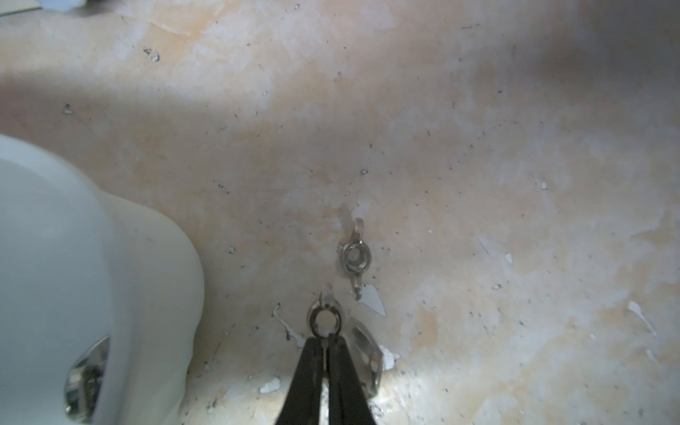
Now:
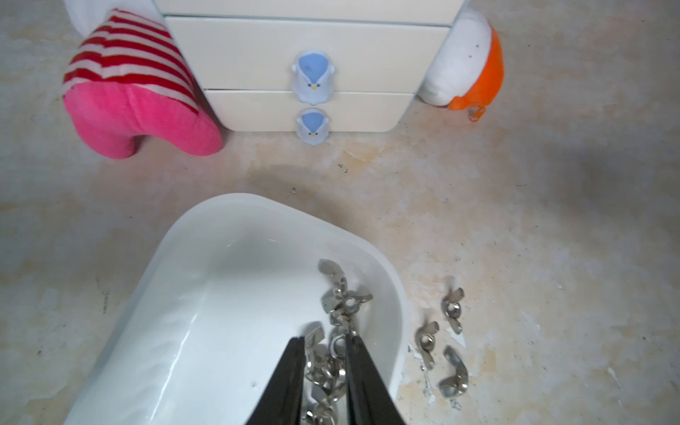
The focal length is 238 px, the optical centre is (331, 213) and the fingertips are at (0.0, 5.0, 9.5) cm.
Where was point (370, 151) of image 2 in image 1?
[200, 17]
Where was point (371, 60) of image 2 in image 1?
out of view
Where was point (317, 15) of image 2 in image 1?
out of view
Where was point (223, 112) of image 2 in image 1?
out of view
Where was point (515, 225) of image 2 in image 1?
[462, 97]
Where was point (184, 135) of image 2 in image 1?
out of view
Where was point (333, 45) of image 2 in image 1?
out of view
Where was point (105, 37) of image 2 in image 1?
out of view
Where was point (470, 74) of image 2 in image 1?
out of view
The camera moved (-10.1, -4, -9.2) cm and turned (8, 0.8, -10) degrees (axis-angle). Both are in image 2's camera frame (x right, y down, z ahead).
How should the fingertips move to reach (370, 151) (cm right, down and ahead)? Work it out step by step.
Match in image 1: (200, 17)
Lens distortion: small
Without the rotation = (200, 17) rotated by (-8, -0.8, 10) degrees = (239, 49)
Parallax in x = 239 − 370 = -131 px
Pixels from centre = 239 − 331 = -92 px
Depth = (focal length × move right − pixels from centre × move ahead) ÷ parallax = (238 × (-10.1) − (-92) × (-9.2)) ÷ (-131) = (-2403.8 − 846.4) ÷ (-131) = -3250.2 ÷ (-131) = 24.8 cm
Right of the camera ≈ 4.1 cm
Down from the camera ≈ -6.0 cm
From the fingertips = (right, down, depth) − fingertips = (4.1, -6.0, 24.8) − (0.0, 5.0, 9.5) = (4.1, -11.0, 15.3) cm
Between the fingers? no
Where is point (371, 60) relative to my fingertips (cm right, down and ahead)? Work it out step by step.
Match in image 1: out of view, so can't triangulate
Depth by eye ≈ 16.8 cm
Right of the camera ≈ 2.9 cm
Down from the camera ≈ -10.2 cm
From the fingertips = (right, down, depth) − fingertips = (2.9, -10.2, 16.8) − (0.0, 5.0, 9.5) = (2.9, -15.2, 7.3) cm
Between the fingers? no
